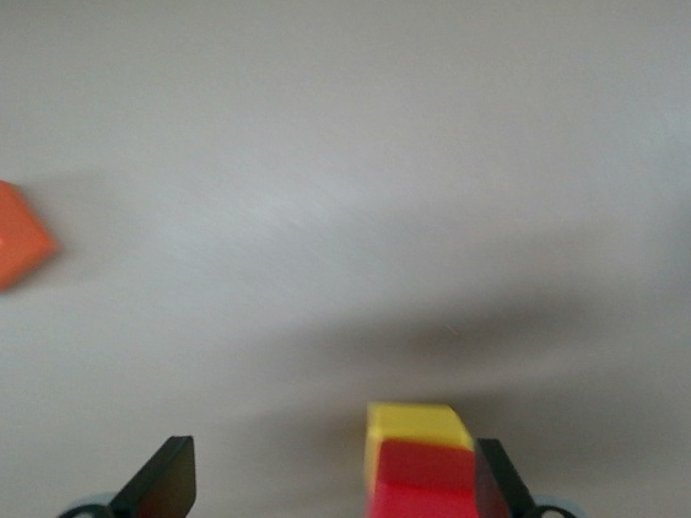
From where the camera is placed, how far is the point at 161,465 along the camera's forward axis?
13.0 cm

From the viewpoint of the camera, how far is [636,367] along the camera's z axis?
0.272m

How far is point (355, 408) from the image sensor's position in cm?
27.9

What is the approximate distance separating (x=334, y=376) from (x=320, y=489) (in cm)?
6.8

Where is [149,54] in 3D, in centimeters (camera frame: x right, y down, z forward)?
(-11.4, -11.9, 28.3)

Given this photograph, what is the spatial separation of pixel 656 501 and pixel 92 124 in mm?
402

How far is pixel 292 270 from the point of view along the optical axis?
28.0cm

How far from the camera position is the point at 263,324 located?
0.921 ft

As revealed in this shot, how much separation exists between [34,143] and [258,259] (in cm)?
14.7

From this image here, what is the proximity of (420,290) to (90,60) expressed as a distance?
0.770 feet

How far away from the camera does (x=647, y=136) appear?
10.70 inches

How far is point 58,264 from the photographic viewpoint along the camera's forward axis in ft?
0.934

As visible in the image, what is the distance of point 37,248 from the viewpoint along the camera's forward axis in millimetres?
270

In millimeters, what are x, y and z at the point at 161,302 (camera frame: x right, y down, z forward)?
(-108, 26, 283)

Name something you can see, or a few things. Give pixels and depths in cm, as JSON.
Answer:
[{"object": "red block", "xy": [422, 510], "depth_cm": 19.0}, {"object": "yellow cube", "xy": [417, 422], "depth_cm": 25.5}, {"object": "orange cube", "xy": [3, 232], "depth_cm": 25.2}]
